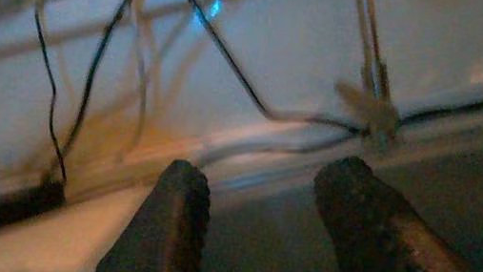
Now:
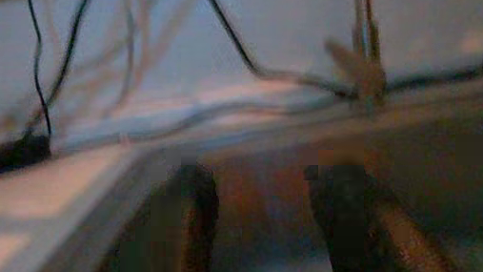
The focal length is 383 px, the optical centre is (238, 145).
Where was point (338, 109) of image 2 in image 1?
[351, 145]
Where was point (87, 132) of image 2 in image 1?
[101, 177]
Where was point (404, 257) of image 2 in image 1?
on the gripper
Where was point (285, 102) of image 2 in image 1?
[297, 141]
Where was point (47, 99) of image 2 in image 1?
[62, 147]
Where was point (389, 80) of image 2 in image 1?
[400, 116]
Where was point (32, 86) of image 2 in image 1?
[48, 135]
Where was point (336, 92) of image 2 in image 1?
[348, 129]
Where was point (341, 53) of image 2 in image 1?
[351, 92]
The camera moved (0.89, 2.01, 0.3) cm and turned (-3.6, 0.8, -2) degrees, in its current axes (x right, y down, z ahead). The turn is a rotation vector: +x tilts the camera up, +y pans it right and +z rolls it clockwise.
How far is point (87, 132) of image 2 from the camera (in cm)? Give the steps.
Match in image 1: (101, 177)
Lens distortion: small
Without the rotation = (101, 177) rotated by (3.6, -0.8, 2) degrees = (95, 148)
Parallax in y = 148 - 132 = 16 px
Pixels from centre = 148 - 145 = 3 px
Depth = (focal length * move down - pixels from centre * move ahead) / parallax = (383 * 2.01 - 3 * 0.3) / 16 = (769.83 - 0.9) / 16 = 768.93 / 16 = 48.1 cm
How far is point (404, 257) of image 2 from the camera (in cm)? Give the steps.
Match in image 1: it moves with the camera, so can't triangulate
Depth ~ 6.3 cm
